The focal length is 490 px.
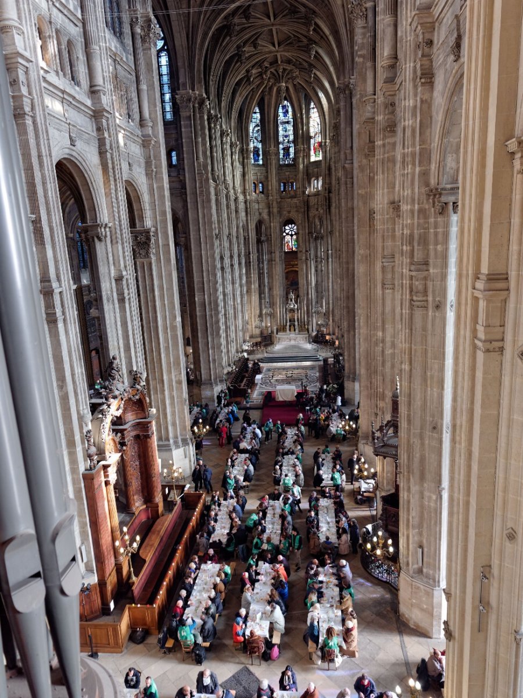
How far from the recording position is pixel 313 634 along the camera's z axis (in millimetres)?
9414

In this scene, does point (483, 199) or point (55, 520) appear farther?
point (483, 199)

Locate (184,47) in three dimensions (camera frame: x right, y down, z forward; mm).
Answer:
(-3890, -15194, 24625)

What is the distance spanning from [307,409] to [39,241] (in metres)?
16.1

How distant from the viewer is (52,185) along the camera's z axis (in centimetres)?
1052

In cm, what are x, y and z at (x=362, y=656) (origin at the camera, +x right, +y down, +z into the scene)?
(200, 605, 960)

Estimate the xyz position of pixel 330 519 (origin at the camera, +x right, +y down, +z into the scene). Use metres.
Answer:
(1.93, 4.77, 13.67)

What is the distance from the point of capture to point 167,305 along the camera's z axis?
18.6 m

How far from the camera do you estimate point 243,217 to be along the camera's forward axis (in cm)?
4012

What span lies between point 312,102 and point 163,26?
1837 centimetres

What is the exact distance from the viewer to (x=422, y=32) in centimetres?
820

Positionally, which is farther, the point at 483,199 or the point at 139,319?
the point at 139,319

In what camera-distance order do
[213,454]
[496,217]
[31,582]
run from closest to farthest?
[31,582] < [496,217] < [213,454]

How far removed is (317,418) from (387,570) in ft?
33.1

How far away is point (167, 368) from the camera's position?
18516 millimetres

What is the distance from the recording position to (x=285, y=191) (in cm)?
4234

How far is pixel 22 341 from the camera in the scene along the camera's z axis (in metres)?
2.92

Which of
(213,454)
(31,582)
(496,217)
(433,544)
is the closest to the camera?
(31,582)

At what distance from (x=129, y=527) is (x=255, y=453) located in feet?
21.5

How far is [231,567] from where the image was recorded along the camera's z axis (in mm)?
12578

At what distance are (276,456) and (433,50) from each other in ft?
48.7

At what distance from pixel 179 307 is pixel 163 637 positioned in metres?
12.0

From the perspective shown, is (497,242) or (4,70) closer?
(4,70)
